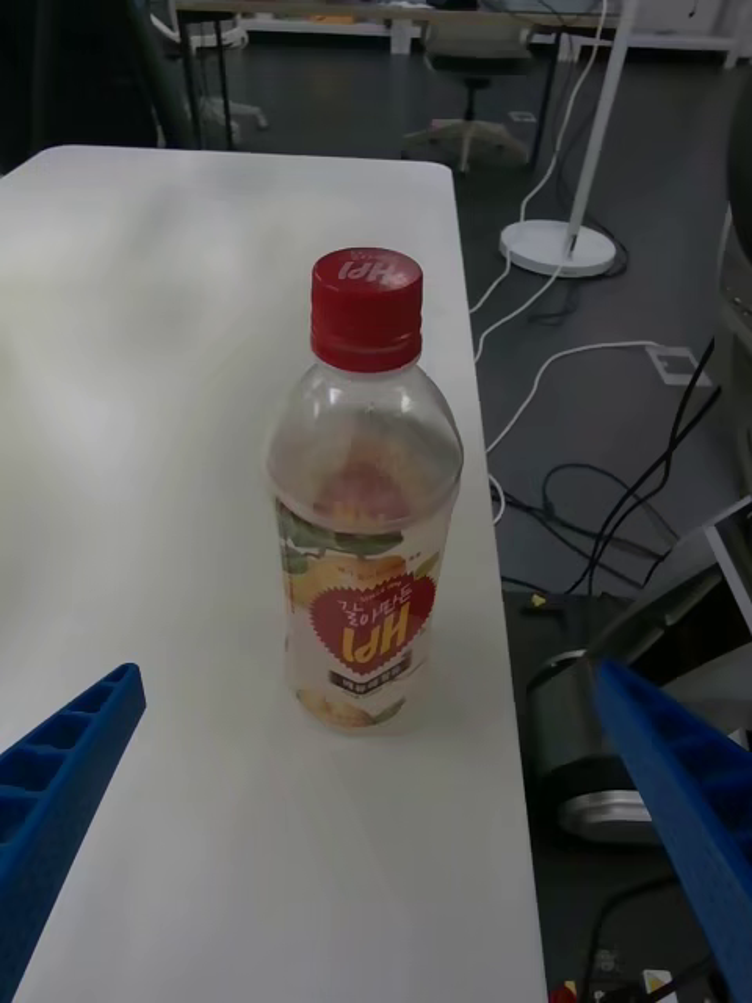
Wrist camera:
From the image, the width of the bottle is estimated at 6.1 cm.
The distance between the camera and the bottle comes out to 18.7 cm.
